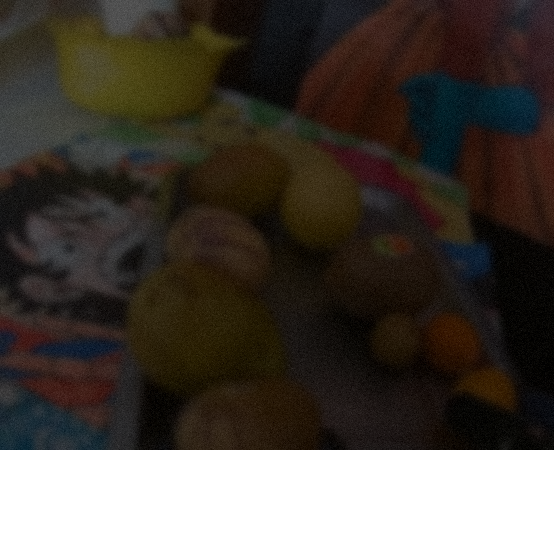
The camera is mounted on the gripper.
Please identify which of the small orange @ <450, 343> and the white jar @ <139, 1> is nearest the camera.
small orange
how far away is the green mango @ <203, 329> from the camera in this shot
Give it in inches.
6.1
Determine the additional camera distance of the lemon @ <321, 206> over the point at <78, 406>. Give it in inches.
5.2
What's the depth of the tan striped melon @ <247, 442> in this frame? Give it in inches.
4.3
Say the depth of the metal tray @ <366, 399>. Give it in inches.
8.3
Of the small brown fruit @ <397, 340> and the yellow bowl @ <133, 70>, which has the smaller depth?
small brown fruit
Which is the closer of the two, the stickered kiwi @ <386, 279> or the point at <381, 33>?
stickered kiwi @ <386, 279>
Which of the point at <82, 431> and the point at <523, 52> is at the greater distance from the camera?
point at <523, 52>
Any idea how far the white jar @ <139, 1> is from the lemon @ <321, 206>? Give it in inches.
11.6
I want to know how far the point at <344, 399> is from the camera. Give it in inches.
8.2
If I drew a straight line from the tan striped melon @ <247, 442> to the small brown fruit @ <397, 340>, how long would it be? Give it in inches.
5.2
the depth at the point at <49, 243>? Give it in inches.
10.0
